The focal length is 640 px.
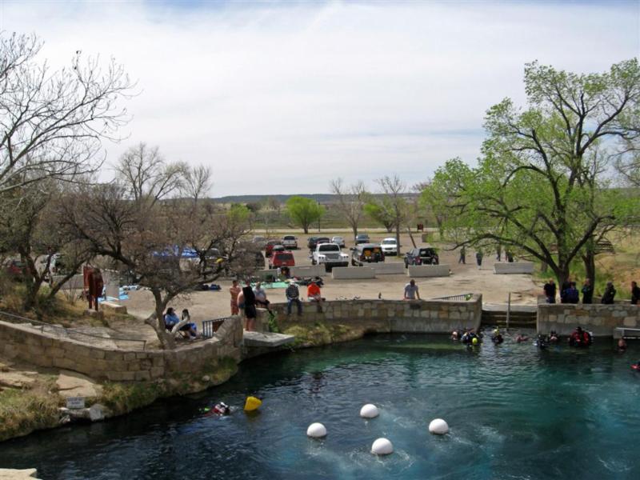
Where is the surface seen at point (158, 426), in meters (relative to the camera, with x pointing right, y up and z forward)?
(-3.99, -4.63, 15.91)

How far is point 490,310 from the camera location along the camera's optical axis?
88.9 feet

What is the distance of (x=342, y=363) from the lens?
21.7 metres

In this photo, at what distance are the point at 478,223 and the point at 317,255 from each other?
17270 mm

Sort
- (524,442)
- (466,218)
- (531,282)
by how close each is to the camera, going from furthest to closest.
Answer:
(531,282) → (466,218) → (524,442)

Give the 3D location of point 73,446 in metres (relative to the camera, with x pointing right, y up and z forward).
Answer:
(-5.60, -4.69, 14.58)

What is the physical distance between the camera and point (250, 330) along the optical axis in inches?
898

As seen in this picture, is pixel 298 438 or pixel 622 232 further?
pixel 622 232

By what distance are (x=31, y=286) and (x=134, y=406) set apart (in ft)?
31.5

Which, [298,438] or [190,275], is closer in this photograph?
[298,438]

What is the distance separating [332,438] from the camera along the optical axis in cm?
1501

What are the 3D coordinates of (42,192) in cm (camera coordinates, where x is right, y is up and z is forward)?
(-805, 138, 1859)

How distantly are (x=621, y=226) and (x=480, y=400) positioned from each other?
12.8 m

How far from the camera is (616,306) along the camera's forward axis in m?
24.5

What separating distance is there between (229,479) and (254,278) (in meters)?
10.6

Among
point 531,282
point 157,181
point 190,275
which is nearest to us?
point 190,275

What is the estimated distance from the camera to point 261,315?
75.6ft

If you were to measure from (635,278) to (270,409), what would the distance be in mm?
23671

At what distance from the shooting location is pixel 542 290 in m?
32.0

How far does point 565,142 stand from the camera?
27953mm

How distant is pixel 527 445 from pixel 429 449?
233 cm

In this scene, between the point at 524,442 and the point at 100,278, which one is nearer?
the point at 524,442

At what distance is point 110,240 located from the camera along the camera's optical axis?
18516 mm
